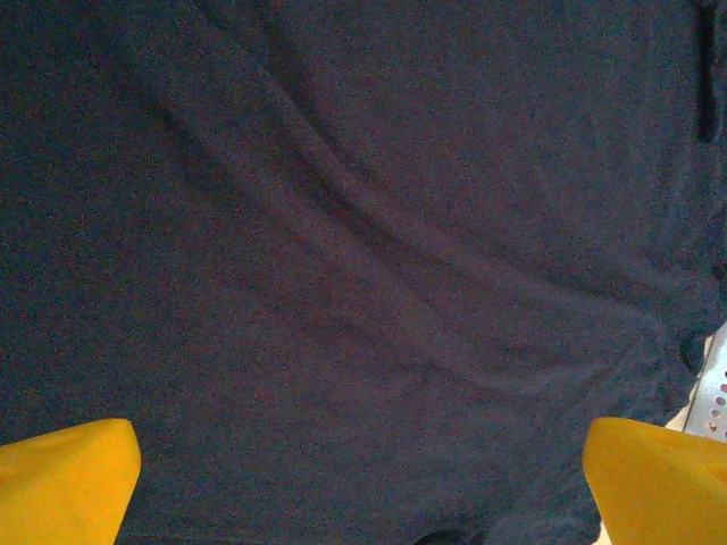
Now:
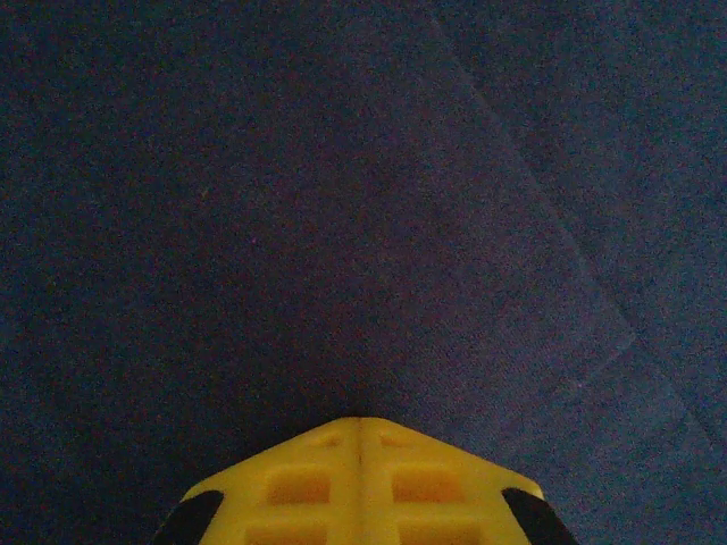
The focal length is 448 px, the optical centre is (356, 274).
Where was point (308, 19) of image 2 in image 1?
out of view
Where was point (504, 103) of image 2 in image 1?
out of view
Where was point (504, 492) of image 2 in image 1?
on the gripper
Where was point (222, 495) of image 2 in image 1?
on the gripper
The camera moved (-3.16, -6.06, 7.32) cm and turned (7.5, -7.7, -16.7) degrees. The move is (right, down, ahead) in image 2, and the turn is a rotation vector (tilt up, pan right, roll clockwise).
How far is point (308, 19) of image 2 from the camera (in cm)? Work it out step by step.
Same point in image 1: out of view, so can't triangulate
Estimated depth ≈ 7.2 cm
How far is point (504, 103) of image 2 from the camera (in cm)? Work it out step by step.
Same point in image 1: out of view, so can't triangulate
Estimated depth ≈ 8.4 cm
